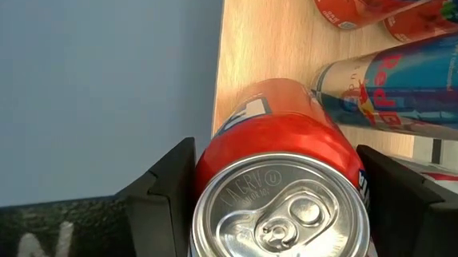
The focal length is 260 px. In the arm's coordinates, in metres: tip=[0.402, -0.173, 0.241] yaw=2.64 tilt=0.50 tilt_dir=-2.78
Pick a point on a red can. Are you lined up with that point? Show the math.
Red can: at (281, 184)
Spot straight below the gripper: (206, 131)
Offset right in the image ~ -0.021 m (measured in the arm's xy plane; from this camera angle, the point appears right of the landing spot)
Offset up in the image ~ 0.001 m
Image right, in the arm's axes = (cos(yaw), sin(yaw)) = (cos(2.64), sin(2.64)) = (-0.877, 0.481)
Image up, in the arm's axes = (-sin(yaw), cos(yaw)) = (-0.481, -0.877)
Move = offset right * image right + offset up * image up = -0.021 * (-0.877, 0.481) + 0.001 * (-0.481, -0.877) = (0.018, -0.011) m
Goal = tip + move = (0.402, -0.173) + (0.018, -0.011) = (0.420, -0.184) m
Length of the move = sqrt(0.018**2 + (-0.011)**2) = 0.021 m
Lined up (within 0.02 m)? 0.021 >= 0.02, so no
